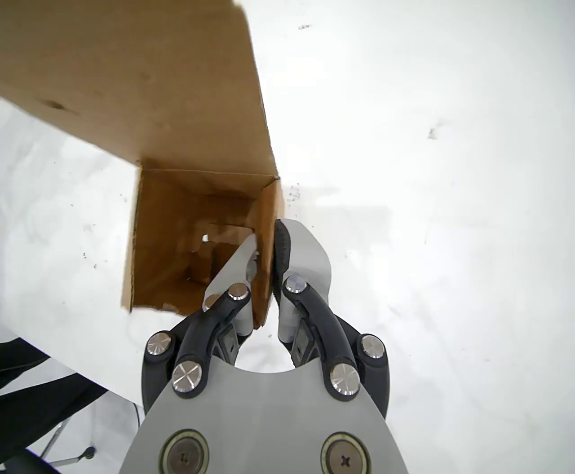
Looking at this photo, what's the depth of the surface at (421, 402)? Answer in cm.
18 cm

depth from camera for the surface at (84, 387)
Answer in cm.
70 cm

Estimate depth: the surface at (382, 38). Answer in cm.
19 cm

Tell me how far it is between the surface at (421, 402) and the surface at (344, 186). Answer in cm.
21 cm

